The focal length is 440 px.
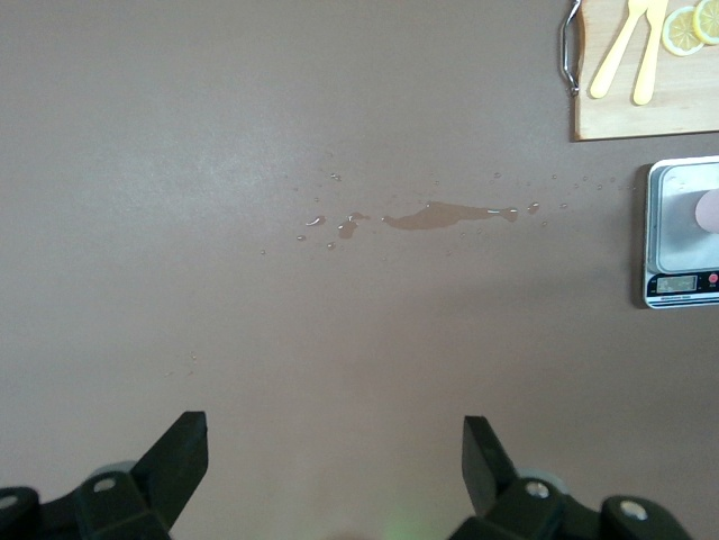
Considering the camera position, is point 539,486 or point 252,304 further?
point 252,304

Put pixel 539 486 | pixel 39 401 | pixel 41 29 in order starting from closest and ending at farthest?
pixel 539 486 < pixel 41 29 < pixel 39 401

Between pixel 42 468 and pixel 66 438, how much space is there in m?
0.067

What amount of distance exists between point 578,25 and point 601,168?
0.609 ft

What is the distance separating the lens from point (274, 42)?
0.562 m

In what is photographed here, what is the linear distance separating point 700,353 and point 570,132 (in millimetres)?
386

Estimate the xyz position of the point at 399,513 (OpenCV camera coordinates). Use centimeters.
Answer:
(5.8, 37.8, 68.6)

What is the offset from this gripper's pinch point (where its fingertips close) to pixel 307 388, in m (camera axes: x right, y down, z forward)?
(-0.073, 0.107, 0.484)

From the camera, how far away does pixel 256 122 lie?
22.85 inches

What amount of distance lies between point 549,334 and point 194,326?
51.8 cm

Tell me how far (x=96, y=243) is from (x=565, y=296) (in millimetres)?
672

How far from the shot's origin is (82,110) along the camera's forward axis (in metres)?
0.576

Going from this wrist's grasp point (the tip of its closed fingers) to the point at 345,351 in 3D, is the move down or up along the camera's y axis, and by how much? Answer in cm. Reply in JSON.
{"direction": "down", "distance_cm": 5.0}

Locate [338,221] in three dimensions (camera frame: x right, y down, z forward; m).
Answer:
(-0.034, -0.074, 0.605)

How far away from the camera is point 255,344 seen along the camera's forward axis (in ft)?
2.086

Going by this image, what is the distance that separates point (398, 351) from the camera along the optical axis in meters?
0.639

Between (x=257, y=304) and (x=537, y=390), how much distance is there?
0.434m

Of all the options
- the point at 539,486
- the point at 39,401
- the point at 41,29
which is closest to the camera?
the point at 539,486

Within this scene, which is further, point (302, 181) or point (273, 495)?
point (273, 495)

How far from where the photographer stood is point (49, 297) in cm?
62.1

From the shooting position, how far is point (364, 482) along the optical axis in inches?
26.61

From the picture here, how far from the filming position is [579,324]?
633mm

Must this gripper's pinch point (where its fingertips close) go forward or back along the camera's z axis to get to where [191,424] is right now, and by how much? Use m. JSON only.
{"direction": "back", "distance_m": 0.027}

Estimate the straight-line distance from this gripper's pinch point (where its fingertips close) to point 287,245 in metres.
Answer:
0.468

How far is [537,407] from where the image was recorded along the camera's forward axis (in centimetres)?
65.6

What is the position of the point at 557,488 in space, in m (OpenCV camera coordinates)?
(0.047, 0.052, 0.104)
